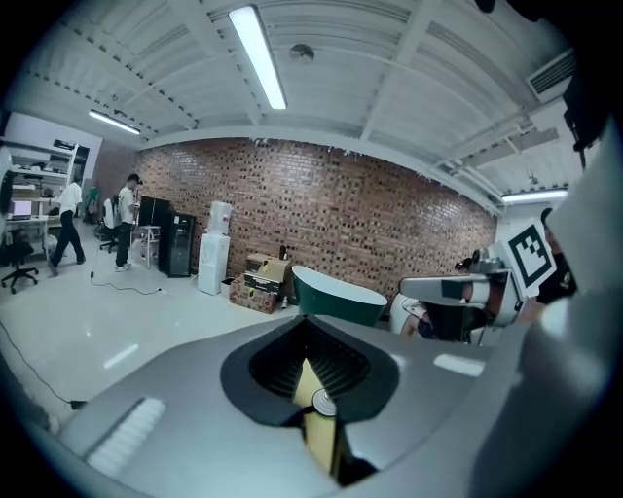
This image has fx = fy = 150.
Distance of pixel column 196, row 266 from the lens? (in metres)

2.20

Distance of pixel column 346, row 299 from the lens? (in metres)

1.45

Distance of pixel column 299, row 216 from the lens? (in metres)

2.04

Distance of pixel column 225, row 291 from the lens? (in metres)

1.87

